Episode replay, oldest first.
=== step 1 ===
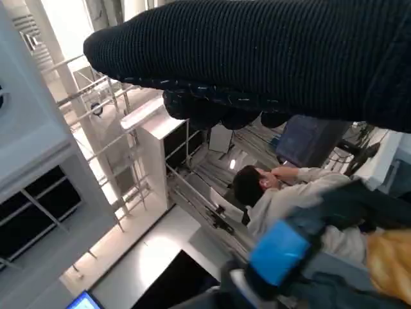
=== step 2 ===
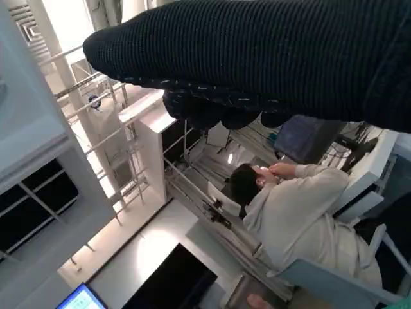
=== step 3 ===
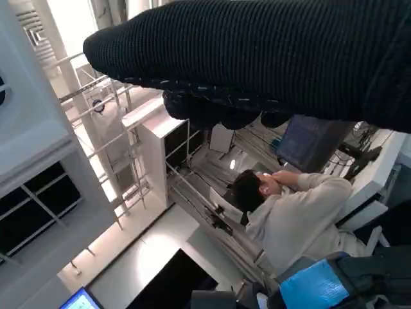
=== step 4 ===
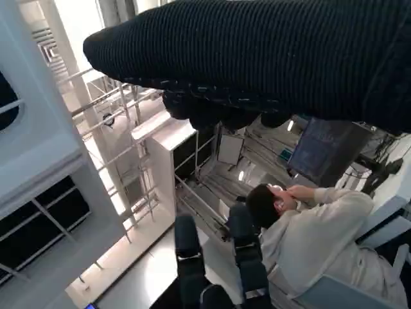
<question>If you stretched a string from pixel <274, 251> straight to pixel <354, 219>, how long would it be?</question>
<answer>34.3cm</answer>
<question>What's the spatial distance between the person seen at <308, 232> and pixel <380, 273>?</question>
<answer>28.4cm</answer>
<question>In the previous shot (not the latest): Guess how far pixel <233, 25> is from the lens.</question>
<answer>6.3cm</answer>
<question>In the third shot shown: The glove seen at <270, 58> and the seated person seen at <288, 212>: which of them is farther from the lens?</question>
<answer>the seated person</answer>
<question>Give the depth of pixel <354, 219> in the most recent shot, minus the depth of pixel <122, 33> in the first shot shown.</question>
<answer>87.3cm</answer>
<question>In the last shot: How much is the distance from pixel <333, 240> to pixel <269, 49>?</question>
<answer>108.2cm</answer>
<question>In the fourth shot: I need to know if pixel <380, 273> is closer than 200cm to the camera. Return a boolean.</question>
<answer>true</answer>
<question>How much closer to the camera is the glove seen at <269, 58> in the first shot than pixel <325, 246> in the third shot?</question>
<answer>100.7cm</answer>
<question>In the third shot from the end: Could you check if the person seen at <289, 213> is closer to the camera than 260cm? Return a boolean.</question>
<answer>true</answer>
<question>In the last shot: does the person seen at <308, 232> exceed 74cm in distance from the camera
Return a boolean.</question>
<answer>true</answer>
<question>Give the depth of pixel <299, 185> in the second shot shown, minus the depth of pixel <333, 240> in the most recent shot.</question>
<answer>14.6cm</answer>
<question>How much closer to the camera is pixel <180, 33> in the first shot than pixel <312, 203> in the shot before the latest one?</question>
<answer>102.9cm</answer>
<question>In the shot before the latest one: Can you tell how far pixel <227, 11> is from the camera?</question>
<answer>6.3cm</answer>
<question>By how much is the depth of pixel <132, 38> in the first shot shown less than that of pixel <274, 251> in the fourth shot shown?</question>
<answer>101.8cm</answer>
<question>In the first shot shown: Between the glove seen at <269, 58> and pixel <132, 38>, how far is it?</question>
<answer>3.9cm</answer>
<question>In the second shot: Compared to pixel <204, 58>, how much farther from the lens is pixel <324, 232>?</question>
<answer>99.5cm</answer>
